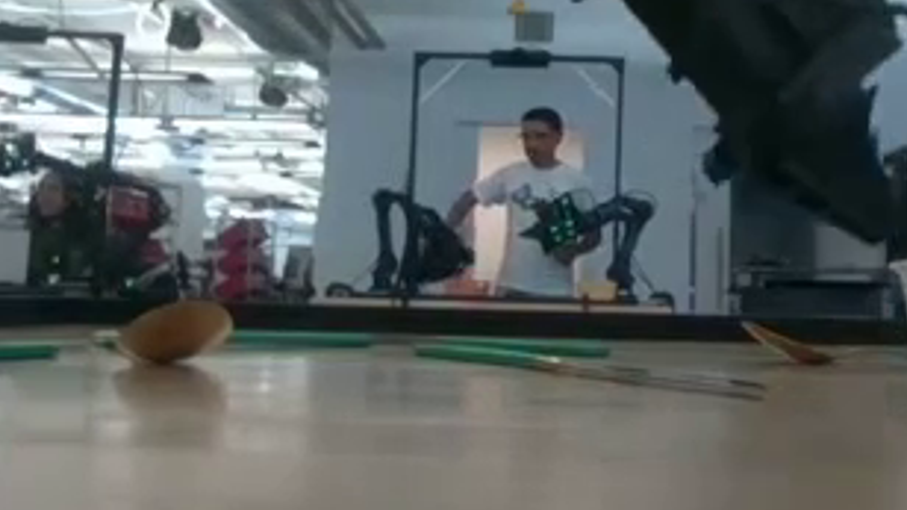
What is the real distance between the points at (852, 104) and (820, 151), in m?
0.03
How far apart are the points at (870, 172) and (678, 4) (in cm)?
13.0
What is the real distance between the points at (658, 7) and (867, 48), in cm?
12.0
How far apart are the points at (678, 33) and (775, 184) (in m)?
0.10
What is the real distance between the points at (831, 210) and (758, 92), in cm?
8.1
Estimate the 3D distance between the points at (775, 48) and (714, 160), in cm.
9.3
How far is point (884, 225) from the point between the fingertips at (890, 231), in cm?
1.8
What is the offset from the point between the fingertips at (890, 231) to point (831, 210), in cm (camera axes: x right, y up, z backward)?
-2.9, 1.1, -1.0
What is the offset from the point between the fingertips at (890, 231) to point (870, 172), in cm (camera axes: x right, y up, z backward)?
-1.6, 3.1, 2.0
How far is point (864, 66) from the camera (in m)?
0.42
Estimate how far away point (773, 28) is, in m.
0.49
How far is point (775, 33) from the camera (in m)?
0.49
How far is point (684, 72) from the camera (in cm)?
51.5
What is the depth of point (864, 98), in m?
0.47
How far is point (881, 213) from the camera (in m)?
0.49
